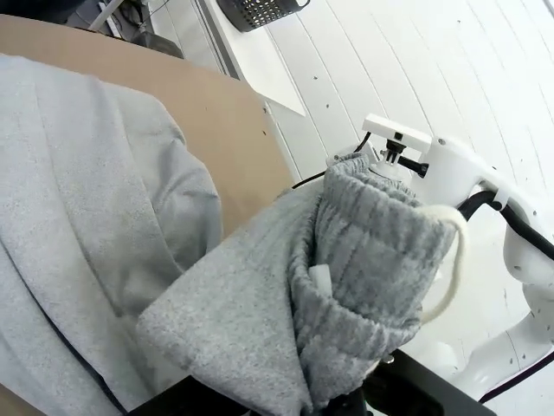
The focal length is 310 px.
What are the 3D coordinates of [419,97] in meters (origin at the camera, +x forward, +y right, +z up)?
(1.464, 0.763, 0.605)

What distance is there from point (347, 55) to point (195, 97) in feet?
4.331

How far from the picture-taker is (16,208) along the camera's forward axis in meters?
0.170

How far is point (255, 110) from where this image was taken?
0.710 metres

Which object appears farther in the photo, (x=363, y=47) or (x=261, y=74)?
(x=363, y=47)

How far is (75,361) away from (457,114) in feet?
5.914

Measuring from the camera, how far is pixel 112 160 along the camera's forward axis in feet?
0.908

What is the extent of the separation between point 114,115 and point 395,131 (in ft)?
1.023

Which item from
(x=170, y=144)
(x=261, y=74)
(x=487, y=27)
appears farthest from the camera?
(x=487, y=27)

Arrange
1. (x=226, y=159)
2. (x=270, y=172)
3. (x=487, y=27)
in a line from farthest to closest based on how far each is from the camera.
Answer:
(x=487, y=27)
(x=270, y=172)
(x=226, y=159)

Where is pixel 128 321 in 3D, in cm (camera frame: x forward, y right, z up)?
(22.5, -12.0, -8.9)

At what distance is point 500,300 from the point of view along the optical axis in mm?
1528

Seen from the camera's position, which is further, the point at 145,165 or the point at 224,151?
the point at 224,151

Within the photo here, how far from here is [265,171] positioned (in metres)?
0.625

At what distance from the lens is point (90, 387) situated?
0.170m

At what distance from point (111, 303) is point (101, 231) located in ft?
0.203

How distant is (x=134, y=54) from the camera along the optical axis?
0.359 m

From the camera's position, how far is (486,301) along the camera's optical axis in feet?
5.100

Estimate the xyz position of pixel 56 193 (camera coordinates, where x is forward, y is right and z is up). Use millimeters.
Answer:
(208, -175, 14)

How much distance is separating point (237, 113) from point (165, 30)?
63.03 inches

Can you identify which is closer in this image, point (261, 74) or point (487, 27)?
point (261, 74)

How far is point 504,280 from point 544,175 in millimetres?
680

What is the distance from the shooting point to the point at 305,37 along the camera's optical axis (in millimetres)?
1528
